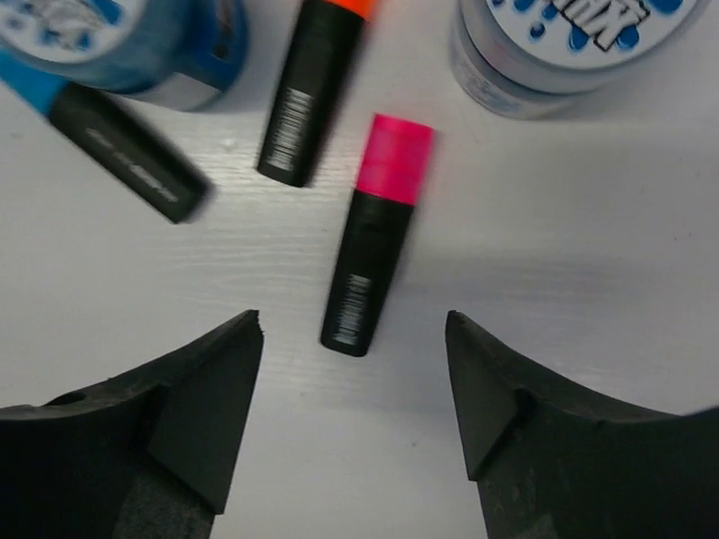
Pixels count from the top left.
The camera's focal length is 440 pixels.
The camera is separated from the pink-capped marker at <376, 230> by 7.2 inches.
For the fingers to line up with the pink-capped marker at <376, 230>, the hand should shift 0.3 inches right.
